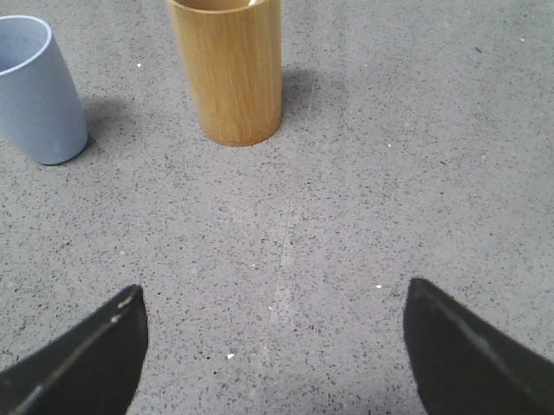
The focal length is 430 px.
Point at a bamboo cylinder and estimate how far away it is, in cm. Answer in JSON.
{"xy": [228, 38], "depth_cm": 29.6}
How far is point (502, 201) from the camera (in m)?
0.34
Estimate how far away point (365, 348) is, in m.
0.28
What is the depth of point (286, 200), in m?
0.35
